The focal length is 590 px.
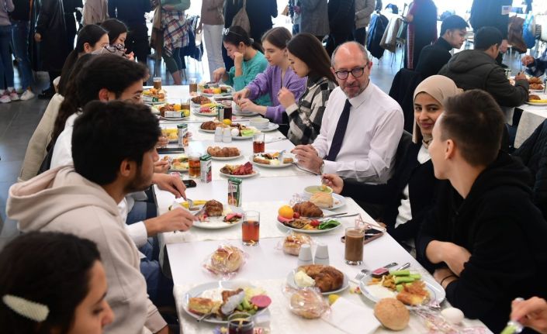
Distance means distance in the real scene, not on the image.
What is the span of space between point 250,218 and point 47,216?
0.80m

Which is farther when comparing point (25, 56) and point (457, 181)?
point (25, 56)

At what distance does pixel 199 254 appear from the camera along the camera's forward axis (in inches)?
84.0

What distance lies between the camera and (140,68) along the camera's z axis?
274cm

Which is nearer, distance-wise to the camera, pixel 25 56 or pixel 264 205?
pixel 264 205

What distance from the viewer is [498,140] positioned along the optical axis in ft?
6.28

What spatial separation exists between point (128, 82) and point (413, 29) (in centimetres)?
521

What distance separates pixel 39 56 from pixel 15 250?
315 inches

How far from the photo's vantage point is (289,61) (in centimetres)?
413

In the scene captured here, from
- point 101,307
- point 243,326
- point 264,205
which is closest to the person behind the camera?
point 101,307

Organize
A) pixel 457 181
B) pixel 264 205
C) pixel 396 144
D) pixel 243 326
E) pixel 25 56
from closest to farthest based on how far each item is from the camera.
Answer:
pixel 243 326
pixel 457 181
pixel 264 205
pixel 396 144
pixel 25 56

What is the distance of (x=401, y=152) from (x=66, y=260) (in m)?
2.25

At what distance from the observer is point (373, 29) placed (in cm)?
1030

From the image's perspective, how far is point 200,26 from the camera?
8359 mm

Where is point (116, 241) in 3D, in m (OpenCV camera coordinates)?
(-0.43, 0.20, 1.62)

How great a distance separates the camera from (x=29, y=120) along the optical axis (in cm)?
698

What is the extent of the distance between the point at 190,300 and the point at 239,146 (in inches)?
75.9

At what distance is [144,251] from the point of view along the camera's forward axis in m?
2.78

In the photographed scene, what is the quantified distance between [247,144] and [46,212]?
6.96 feet

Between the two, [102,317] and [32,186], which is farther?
[32,186]

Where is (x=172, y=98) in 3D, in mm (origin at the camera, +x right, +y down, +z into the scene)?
(-881, -596, 5176)

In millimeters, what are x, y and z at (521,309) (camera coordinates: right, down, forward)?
(695, 400, 1659)

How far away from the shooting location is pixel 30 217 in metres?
1.65
